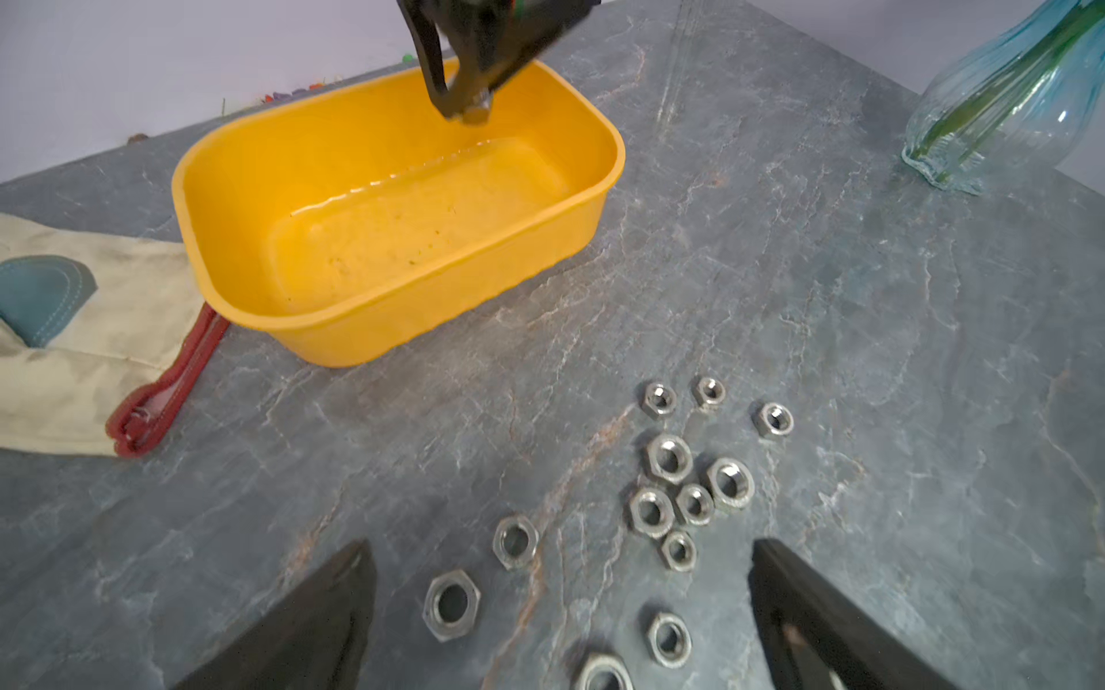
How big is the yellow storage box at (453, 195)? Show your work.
Physical size ≈ 23.9 cm
Opposite edges: (195, 271), (623, 146)
Size in the image = √((623 - 195)² + (271 - 146)²) = 446 px
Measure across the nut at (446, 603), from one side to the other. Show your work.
Physical size ≈ 2.4 cm
Opposite edges: (425, 599), (477, 611)
Size in the image = √((477 - 425)² + (611 - 599)²) = 53 px
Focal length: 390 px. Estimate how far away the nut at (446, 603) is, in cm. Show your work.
Distance from the camera = focal length · physical size / size in the image = 390 · 2.4 / 53 = 17.7 cm
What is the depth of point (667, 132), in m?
0.37
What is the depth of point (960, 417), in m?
0.24
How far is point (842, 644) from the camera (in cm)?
6.4
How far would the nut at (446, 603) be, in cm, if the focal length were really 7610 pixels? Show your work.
Distance from the camera = focal length · physical size / size in the image = 7610 · 2.4 / 53 = 344.6 cm
